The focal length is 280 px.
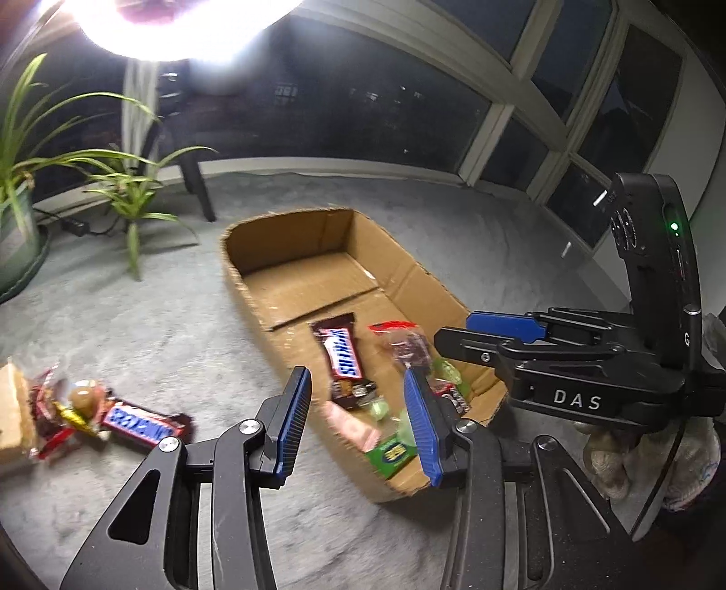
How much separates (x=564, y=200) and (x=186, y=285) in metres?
1.61

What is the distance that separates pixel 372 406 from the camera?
21.1 centimetres

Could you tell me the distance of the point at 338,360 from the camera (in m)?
0.22

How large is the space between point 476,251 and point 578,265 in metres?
0.64

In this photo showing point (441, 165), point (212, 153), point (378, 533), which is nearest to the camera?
point (378, 533)

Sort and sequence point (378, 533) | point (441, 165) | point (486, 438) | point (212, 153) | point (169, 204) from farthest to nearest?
1. point (441, 165)
2. point (212, 153)
3. point (169, 204)
4. point (378, 533)
5. point (486, 438)

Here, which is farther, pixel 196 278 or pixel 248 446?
pixel 196 278

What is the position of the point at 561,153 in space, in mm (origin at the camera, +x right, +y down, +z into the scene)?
(1015, -741, 970)

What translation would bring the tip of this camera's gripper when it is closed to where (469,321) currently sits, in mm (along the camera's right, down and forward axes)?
(80, -21, 57)

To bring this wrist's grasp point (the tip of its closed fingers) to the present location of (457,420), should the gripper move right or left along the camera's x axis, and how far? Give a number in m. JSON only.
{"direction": "right", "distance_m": 0.032}

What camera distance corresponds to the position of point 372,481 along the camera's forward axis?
14.0 cm

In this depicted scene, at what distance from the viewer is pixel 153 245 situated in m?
0.27

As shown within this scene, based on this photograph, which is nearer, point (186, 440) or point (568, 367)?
point (568, 367)

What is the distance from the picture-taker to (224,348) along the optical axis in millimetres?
221

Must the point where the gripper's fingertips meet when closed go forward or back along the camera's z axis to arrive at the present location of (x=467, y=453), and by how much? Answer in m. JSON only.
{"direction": "back", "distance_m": 0.064}

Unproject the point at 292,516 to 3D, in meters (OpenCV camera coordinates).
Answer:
(-0.045, 0.148, 0.147)

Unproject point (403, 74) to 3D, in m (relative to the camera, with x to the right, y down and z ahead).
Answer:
(0.098, -0.491, 0.448)

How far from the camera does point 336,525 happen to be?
0.495 feet

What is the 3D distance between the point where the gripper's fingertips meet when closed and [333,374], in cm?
9.3

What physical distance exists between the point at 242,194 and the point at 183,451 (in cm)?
41.7

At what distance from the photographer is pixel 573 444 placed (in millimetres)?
252

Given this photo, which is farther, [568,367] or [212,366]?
[212,366]

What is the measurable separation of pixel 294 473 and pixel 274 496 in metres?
0.02

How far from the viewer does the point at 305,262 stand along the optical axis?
316 mm

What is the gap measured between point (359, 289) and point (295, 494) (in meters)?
0.22

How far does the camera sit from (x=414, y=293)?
0.29m

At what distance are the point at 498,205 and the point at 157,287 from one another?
95.6 cm
